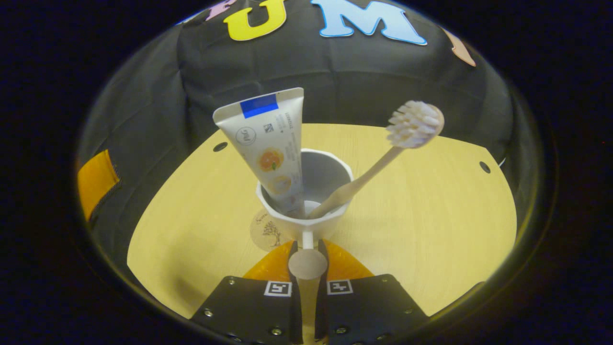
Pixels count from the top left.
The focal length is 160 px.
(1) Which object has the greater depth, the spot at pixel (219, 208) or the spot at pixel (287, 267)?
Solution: The spot at pixel (219, 208).
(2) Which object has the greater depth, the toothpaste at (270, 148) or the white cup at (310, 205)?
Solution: The white cup.
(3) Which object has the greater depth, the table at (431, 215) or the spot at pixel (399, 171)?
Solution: The spot at pixel (399, 171).
